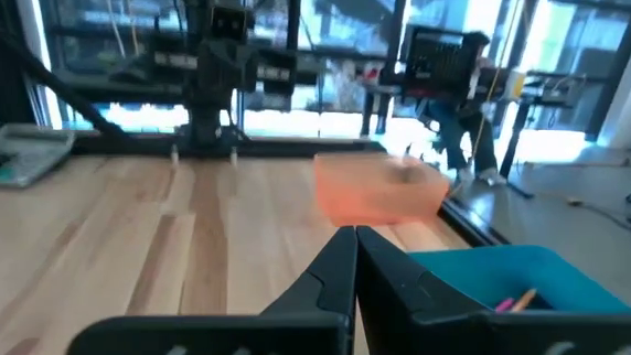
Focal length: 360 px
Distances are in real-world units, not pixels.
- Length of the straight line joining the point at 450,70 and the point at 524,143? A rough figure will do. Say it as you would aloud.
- two hundred eleven centimetres
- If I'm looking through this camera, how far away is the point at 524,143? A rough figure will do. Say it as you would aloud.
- three hundred eighty-five centimetres
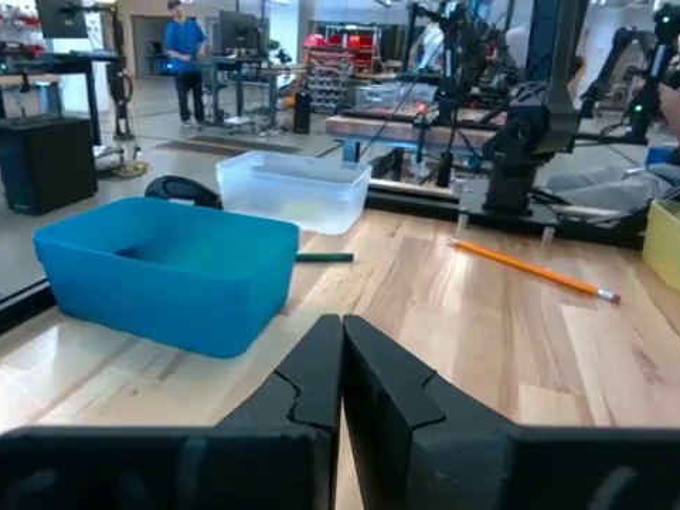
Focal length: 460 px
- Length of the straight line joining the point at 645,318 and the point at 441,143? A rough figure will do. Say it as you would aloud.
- one hundred twenty-six centimetres
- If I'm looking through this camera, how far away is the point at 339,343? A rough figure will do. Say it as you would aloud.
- nine centimetres
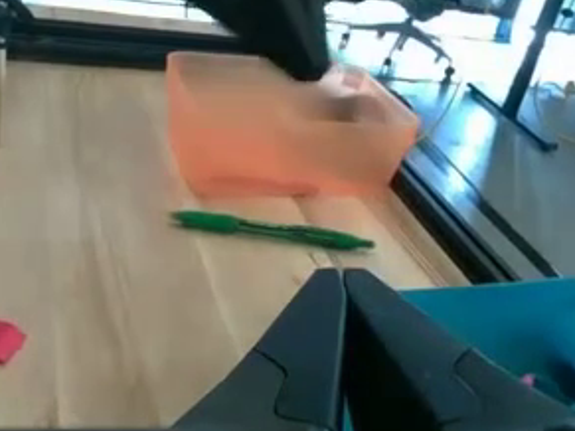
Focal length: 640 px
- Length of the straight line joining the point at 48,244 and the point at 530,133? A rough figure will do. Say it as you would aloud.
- three hundred eighteen centimetres
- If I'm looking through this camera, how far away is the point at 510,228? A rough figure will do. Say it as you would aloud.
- two hundred thirty-seven centimetres
